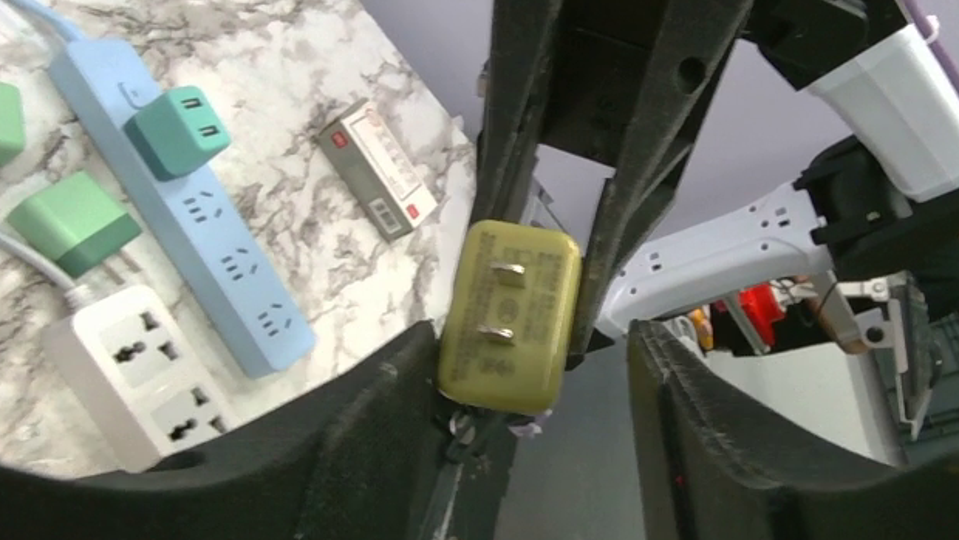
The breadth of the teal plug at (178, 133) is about 5.0cm.
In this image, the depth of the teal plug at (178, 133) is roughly 38.0cm.
